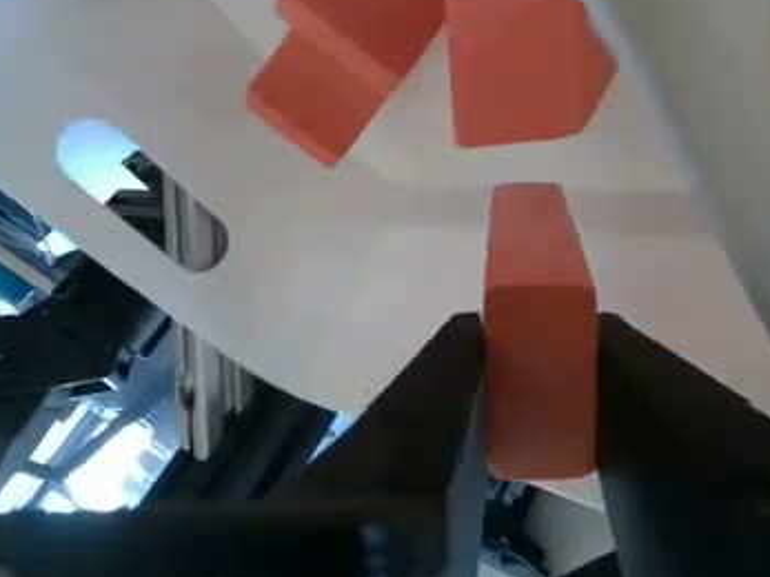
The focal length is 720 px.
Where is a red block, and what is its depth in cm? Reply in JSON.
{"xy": [538, 300], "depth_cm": 9.2}
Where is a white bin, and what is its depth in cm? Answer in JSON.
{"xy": [61, 61], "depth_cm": 17.9}
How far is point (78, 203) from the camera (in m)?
0.196
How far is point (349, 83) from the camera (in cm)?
16.5
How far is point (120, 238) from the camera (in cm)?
20.5
